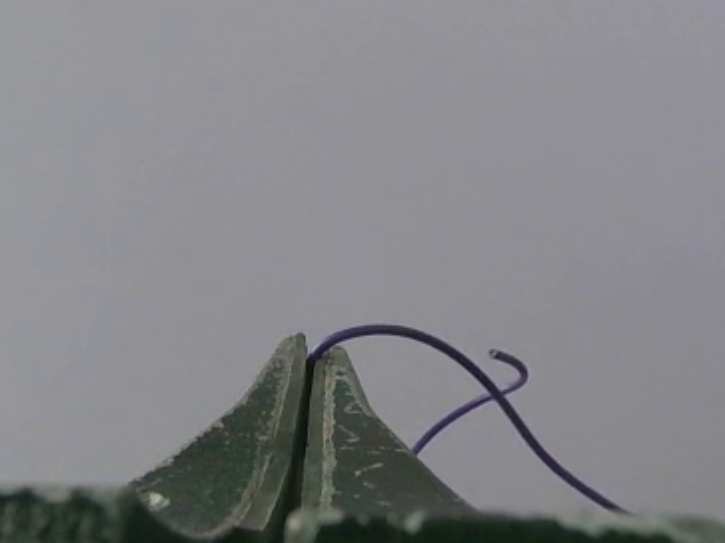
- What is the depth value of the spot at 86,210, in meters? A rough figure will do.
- About 0.60 meters.
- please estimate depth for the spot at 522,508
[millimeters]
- About 679 millimeters.
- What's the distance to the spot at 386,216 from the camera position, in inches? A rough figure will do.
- About 26 inches.
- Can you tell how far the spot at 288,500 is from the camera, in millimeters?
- About 78 millimeters.
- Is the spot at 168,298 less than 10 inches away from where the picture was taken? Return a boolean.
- False
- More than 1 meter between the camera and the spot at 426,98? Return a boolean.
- False
